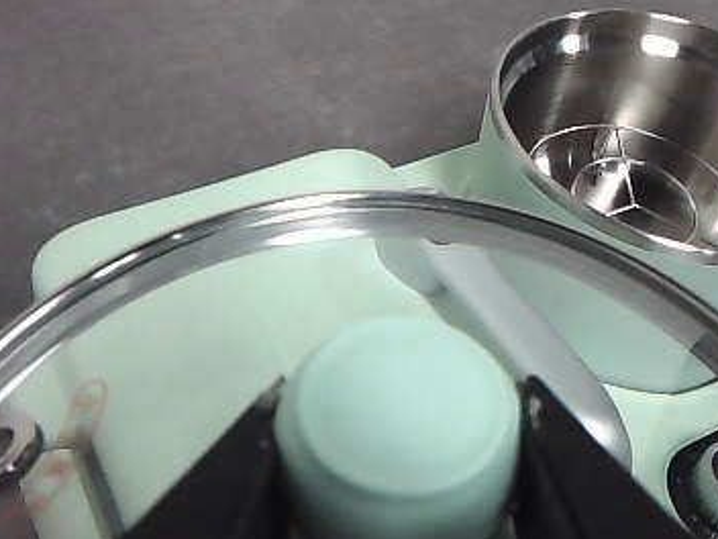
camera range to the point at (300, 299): 14.3 inches
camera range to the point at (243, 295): 14.2 inches
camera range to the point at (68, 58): 23.3 inches
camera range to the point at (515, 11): 26.5 inches
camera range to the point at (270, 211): 7.7 inches
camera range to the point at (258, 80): 23.4 inches
